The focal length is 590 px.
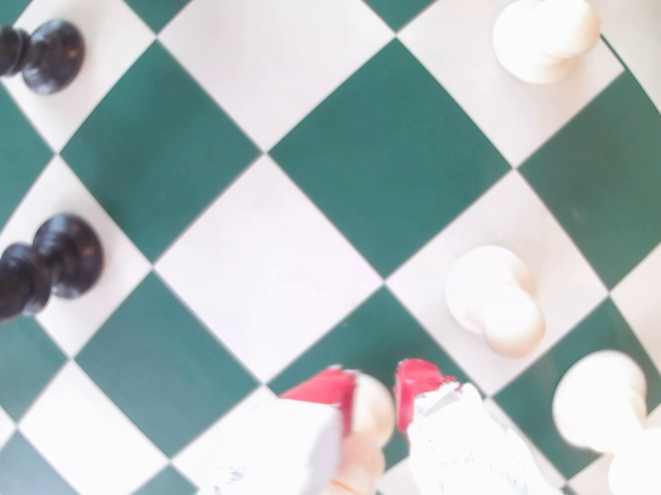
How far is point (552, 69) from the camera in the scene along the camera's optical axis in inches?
4.14

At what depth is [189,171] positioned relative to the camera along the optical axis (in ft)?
0.403

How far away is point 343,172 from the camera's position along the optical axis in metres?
0.120

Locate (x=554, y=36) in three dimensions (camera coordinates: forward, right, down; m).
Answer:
(0.085, 0.037, -0.035)

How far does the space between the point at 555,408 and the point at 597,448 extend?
16mm

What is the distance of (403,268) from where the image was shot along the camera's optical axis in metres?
0.123

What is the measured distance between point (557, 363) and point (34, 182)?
0.431ft

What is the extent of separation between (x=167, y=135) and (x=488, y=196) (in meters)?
0.069

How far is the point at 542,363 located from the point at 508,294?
0.120ft

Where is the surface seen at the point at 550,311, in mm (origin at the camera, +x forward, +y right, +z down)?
(123, 49, 14)

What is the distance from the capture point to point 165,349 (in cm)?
13.2

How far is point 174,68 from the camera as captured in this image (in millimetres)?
118

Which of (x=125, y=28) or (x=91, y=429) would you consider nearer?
(x=125, y=28)

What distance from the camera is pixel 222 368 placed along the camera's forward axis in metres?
0.132

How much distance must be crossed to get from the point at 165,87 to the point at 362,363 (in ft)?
0.245

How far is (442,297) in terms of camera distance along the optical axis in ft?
0.407

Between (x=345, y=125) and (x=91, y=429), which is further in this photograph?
(x=91, y=429)

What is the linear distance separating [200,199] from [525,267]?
70 millimetres

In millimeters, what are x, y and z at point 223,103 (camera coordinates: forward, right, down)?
(119, -22, -30)

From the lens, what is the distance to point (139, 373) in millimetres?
134
